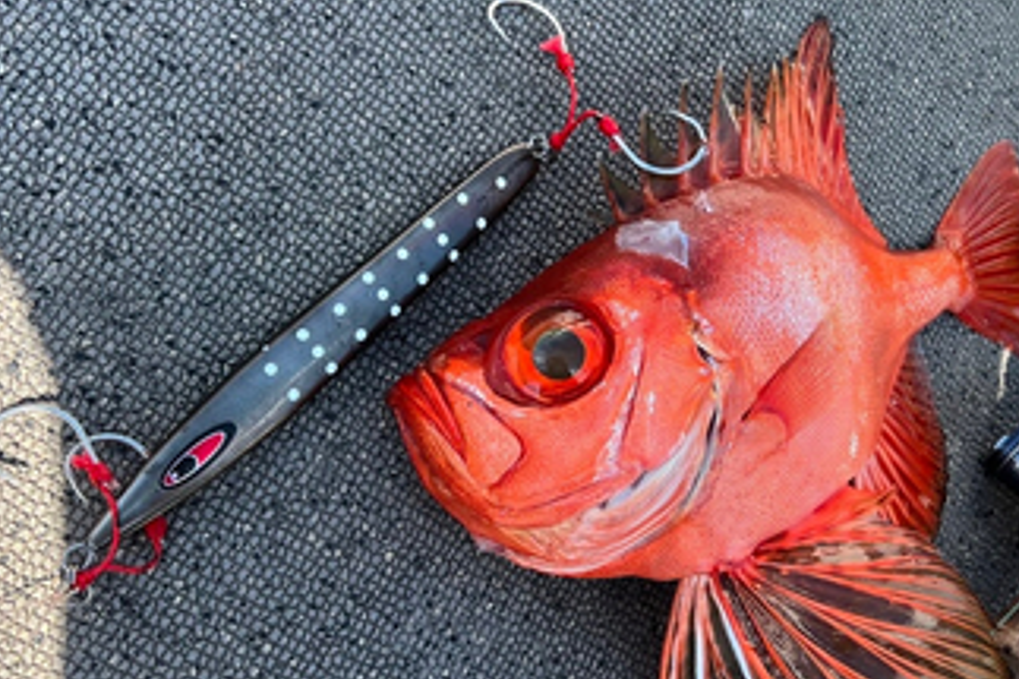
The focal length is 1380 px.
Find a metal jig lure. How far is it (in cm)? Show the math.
Location: (354, 314)
Endpoints: (89, 547), (575, 105)
Apparent size = √((575 − 89)² + (547 − 105)²) = 657 px
Physical size ≈ 19.1 cm
Depth = focal length × physical size / apparent size = 1380 × 19.1 / 657 = 40.1 cm
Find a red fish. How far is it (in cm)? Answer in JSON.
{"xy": [758, 440], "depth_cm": 39.0}
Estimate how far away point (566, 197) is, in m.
0.454
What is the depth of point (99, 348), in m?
0.401
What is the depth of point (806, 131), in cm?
44.1
